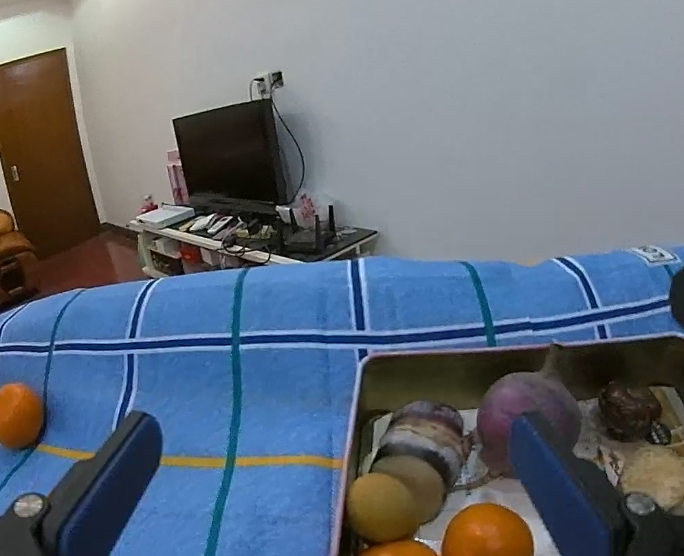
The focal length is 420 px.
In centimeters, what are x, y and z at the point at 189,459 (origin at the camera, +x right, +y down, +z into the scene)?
(-8.6, 10.2, 21.1)

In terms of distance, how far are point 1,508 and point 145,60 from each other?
113.54 inches

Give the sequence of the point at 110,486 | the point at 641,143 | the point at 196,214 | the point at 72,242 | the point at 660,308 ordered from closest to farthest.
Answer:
the point at 110,486, the point at 660,308, the point at 641,143, the point at 196,214, the point at 72,242

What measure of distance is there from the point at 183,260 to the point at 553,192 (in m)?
1.73

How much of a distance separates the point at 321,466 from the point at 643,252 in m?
0.27

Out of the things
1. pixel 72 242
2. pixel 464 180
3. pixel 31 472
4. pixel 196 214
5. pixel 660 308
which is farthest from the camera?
pixel 72 242

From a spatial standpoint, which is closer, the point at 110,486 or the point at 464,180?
the point at 110,486

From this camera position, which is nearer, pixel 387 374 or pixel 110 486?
pixel 110 486

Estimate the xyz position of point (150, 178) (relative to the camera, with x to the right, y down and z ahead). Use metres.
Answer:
(-1.376, -0.733, 2.771)

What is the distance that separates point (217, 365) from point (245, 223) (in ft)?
5.08

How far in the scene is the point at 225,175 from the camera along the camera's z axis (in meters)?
1.86

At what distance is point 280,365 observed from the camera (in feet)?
0.81

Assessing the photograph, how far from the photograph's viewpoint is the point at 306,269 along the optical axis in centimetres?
28.6

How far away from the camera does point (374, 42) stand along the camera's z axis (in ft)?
4.21

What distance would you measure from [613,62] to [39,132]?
4515mm

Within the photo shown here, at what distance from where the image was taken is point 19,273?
8.169 ft

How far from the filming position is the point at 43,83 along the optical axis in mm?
3119

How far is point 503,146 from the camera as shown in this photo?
3.756 ft

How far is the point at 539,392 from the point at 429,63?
4.176ft

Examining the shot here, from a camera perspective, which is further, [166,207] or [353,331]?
[166,207]

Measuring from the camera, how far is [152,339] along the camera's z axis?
26.3 centimetres

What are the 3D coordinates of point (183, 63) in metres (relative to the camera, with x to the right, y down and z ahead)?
(-0.885, -1.221, 2.038)

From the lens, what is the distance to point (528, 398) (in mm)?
168
